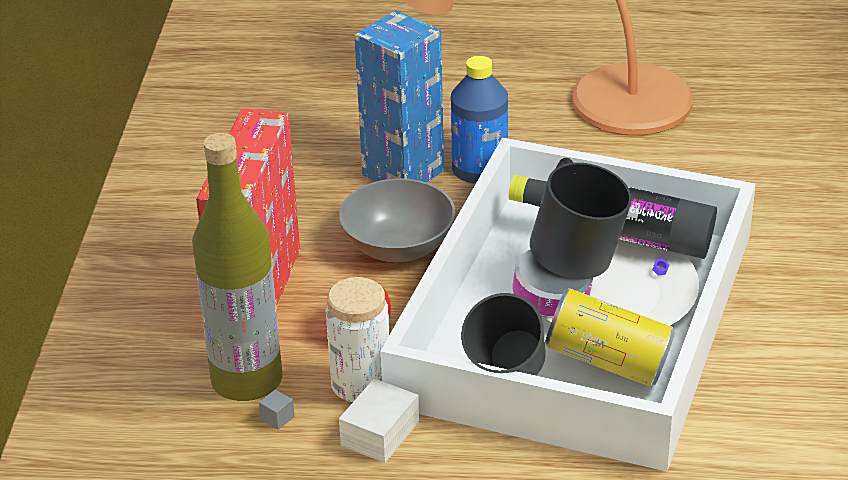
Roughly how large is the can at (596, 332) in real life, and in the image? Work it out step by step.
Real span ≈ 12.0 cm
Endpoints: (554, 316), (665, 358)
Apparent span = sqrt((665 - 554)^2 + (358 - 316)^2) = 119 px
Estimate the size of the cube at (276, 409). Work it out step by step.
Real span ≈ 3.6 cm
Endpoints: (263, 420), (290, 398)
Apparent span = sqrt((290 - 263)^2 + (420 - 398)^2) = 35 px
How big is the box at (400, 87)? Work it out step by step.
Real span ≈ 19.7 cm
Endpoints: (396, 11), (405, 178)
Apparent span = sqrt((405 - 396)^2 + (178 - 11)^2) = 167 px
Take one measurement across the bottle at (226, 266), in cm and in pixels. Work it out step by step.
Real span ≈ 7.4 cm
Endpoints: (196, 270), (271, 262)
Apparent span = sqrt((271 - 196)^2 + (270 - 262)^2) = 75 px
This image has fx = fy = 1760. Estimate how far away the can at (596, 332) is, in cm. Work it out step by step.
Distance = focal length * real span / apparent span = 1760 * 12.0 / 119 = 177.5 cm
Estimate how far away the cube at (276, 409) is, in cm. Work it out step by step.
Distance = focal length * real span / apparent span = 1760 * 3.6 / 35 = 181.0 cm
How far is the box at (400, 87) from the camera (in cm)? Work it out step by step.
Distance = focal length * real span / apparent span = 1760 * 19.7 / 167 = 207.6 cm
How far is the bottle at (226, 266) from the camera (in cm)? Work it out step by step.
Distance = focal length * real span / apparent span = 1760 * 7.4 / 75 = 173.7 cm
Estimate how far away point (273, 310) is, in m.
1.791
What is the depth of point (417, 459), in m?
1.756
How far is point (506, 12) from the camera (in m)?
2.444
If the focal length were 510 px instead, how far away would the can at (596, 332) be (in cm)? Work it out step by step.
Distance = focal length * real span / apparent span = 510 * 12.0 / 119 = 51.4 cm
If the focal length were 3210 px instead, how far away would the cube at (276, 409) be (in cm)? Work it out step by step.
Distance = focal length * real span / apparent span = 3210 * 3.6 / 35 = 330.2 cm
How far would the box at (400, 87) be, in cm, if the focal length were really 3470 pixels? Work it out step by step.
Distance = focal length * real span / apparent span = 3470 * 19.7 / 167 = 409.3 cm
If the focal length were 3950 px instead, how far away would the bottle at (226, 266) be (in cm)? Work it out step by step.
Distance = focal length * real span / apparent span = 3950 * 7.4 / 75 = 389.7 cm
